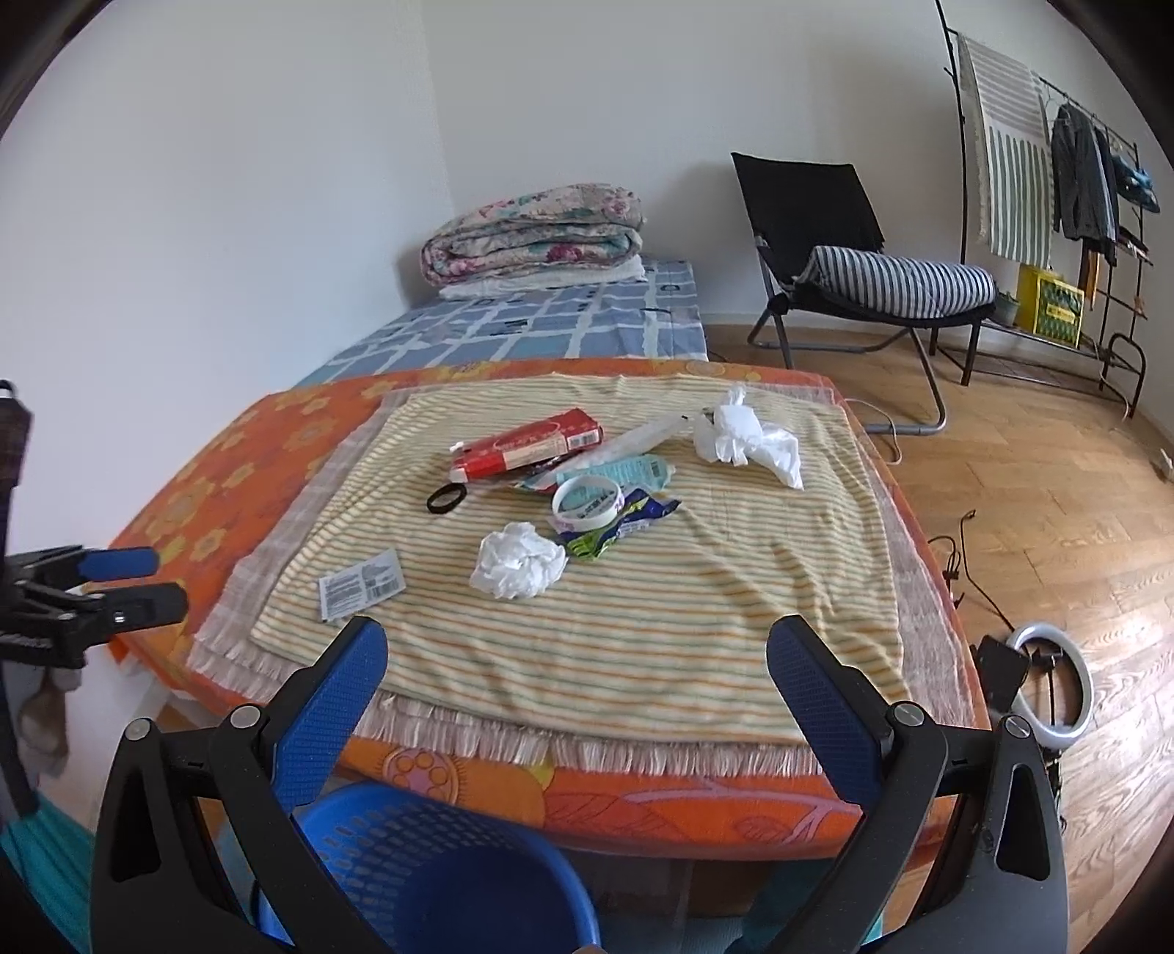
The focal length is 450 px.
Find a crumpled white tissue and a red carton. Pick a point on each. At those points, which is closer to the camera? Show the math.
Crumpled white tissue: at (519, 562), depth ≈ 31.5 cm
Red carton: at (524, 445), depth ≈ 42.4 cm
Depths: 31.5 < 42.4
Answer: crumpled white tissue
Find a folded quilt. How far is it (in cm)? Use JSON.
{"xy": [536, 232], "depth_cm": 126.1}
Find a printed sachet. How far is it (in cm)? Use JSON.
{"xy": [362, 585], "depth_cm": 34.4}
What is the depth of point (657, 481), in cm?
41.2
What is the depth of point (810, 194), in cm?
123.0
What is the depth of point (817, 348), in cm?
150.0
